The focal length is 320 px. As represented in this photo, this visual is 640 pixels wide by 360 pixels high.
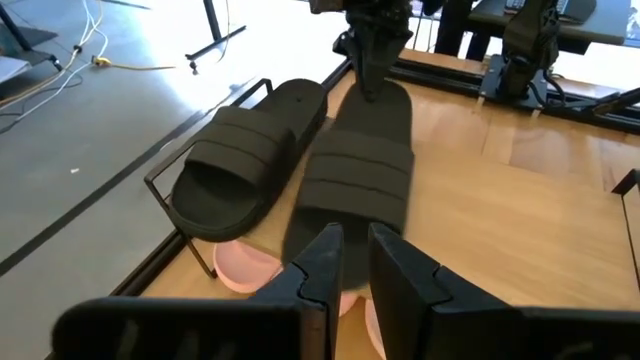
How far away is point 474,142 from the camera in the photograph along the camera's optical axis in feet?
1.99

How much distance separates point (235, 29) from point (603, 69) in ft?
10.49

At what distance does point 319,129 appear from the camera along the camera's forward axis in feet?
1.33

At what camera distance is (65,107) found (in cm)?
230.9

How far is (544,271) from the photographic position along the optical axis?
0.874ft

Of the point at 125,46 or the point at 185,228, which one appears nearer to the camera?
the point at 185,228

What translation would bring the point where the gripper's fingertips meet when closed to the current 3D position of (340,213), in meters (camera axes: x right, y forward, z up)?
(0.004, 0.152, -0.005)

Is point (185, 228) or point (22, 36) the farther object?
point (22, 36)

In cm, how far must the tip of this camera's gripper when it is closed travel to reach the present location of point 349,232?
16.3

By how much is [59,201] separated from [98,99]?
1.03m

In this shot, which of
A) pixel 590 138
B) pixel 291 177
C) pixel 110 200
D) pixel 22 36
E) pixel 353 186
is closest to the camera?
pixel 353 186

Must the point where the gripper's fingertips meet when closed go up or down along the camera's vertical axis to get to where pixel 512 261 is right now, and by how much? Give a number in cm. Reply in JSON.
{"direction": "down", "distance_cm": 4.8}

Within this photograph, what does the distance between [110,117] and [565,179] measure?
2568 mm

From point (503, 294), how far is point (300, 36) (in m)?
3.31

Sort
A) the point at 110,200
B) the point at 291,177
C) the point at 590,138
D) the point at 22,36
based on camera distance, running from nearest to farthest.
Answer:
1. the point at 291,177
2. the point at 590,138
3. the point at 110,200
4. the point at 22,36

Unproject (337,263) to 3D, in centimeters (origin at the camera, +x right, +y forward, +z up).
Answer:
(0.4, 7.9, -2.0)

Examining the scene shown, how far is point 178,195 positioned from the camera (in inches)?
11.84

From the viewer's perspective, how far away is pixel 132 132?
209.7 centimetres

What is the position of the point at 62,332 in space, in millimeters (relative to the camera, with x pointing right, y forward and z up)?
(-31, 38, -18)

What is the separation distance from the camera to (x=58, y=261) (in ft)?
4.71

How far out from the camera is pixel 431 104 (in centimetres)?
69.6

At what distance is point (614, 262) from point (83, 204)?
6.723 feet

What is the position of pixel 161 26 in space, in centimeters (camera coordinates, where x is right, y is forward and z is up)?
(-167.9, 333.6, 163.0)

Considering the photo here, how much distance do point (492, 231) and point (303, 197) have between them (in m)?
0.18

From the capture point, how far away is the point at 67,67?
273.2 centimetres

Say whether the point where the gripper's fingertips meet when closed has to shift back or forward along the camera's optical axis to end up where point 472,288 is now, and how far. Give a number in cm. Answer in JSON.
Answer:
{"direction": "back", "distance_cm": 4.7}
